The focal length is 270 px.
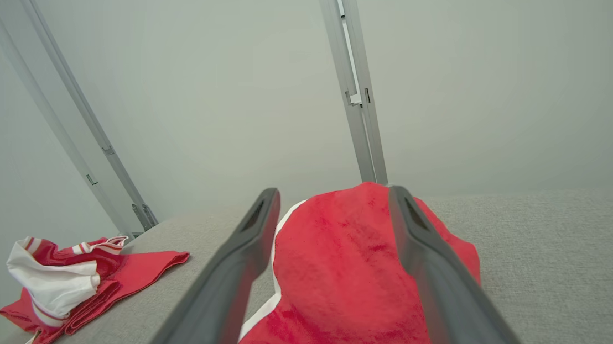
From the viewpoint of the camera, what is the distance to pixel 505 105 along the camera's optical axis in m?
0.54

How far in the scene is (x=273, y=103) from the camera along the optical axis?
0.76 meters

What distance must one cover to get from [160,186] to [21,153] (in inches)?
17.39

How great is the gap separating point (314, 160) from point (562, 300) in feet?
2.09

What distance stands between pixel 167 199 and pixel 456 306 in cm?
124.8

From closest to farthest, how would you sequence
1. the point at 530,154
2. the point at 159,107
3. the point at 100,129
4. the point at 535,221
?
1. the point at 535,221
2. the point at 530,154
3. the point at 159,107
4. the point at 100,129

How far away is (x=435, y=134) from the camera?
624mm

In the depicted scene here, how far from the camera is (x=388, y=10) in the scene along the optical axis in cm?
55.7

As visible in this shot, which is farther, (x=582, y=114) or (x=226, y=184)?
(x=226, y=184)

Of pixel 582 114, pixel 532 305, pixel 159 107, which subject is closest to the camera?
pixel 532 305

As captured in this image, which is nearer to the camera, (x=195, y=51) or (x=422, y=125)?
(x=422, y=125)

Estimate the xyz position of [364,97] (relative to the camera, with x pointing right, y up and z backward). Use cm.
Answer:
(14.3, 18.2, -65.7)

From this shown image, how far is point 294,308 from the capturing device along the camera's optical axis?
245 millimetres

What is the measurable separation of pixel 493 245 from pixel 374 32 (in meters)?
0.50

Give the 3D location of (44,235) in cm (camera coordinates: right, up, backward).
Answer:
(-72.8, -17.7, -77.5)

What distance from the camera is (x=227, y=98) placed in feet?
2.68

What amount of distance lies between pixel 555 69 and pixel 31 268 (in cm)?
91.3

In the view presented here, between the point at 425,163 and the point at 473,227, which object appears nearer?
the point at 473,227

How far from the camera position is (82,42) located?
945mm

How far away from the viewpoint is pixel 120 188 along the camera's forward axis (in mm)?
1176

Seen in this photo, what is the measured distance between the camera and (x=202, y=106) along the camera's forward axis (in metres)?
0.87

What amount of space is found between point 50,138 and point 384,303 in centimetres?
101.5

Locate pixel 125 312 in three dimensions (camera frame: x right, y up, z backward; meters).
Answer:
(-0.231, -0.180, -0.356)
